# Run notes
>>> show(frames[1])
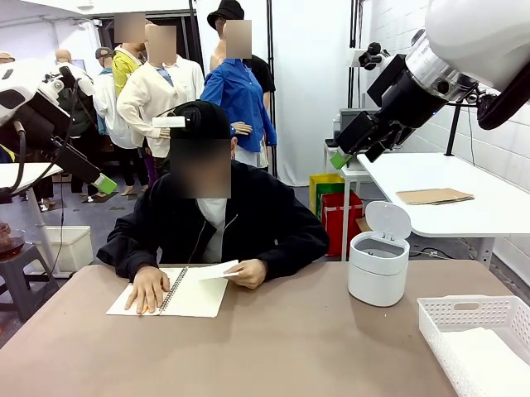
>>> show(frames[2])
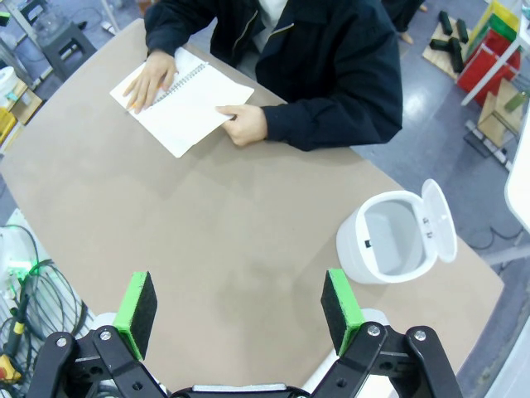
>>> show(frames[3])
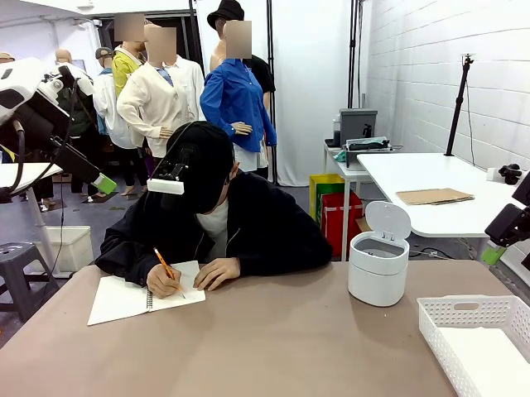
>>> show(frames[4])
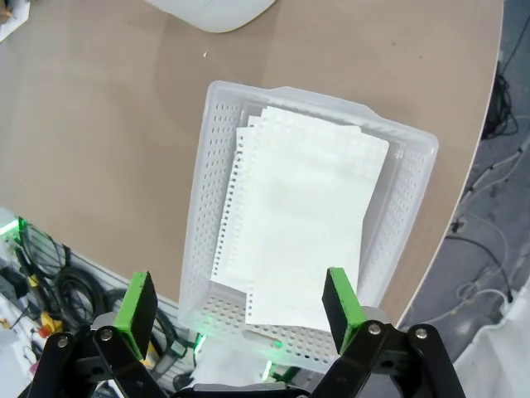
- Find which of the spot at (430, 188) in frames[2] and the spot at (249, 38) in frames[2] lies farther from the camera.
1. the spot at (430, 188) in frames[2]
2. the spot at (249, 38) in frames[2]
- 2.
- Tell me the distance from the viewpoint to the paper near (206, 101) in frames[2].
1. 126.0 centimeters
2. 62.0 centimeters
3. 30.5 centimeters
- 2.
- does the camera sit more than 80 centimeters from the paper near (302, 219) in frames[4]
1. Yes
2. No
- 2.
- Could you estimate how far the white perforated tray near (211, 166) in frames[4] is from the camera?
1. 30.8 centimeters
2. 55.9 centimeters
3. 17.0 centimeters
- 1.
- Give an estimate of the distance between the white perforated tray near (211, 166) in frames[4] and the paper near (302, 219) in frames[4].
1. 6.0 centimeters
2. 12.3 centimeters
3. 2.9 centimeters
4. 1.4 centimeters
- 2.
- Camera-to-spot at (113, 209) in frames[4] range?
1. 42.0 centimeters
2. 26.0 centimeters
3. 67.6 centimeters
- 1.
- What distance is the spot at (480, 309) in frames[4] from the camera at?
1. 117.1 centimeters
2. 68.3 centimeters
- 1.
